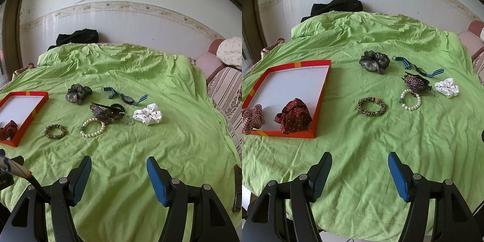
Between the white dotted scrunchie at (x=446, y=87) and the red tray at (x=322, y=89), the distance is 38.9 centimeters.
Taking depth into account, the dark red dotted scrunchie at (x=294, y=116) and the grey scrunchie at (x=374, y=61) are 27.6 centimeters apart.
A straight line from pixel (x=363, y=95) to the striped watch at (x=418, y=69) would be 26.7 centimeters long.
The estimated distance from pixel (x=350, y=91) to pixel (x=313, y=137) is 14.6 centimeters.
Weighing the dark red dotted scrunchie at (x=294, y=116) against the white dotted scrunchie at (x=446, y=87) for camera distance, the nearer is the dark red dotted scrunchie.
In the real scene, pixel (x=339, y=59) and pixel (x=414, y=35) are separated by 41.5 centimeters, point to point.
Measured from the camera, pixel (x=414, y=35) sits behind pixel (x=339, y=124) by 20.3 centimeters.
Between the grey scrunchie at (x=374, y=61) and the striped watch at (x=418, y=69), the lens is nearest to the grey scrunchie.
